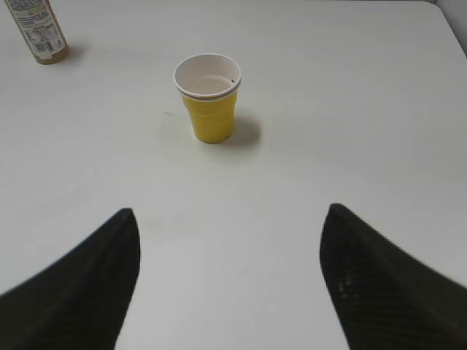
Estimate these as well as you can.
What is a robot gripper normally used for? It is used for grasping, holding and moving objects.
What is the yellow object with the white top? It looks like an upside-down cup.
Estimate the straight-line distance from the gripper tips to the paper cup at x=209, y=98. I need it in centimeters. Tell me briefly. About 24.6 centimetres straight-line.
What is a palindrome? A palindrome is a word or phrase that reads the same forwards and backwards, such as "level".
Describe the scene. A yellow object with a round white top stands on a plain, pale tabletop. Part of a brown item with a patterned label shows in the top left corner, and two dark, blurry gripper fingers reach in from the bottom.
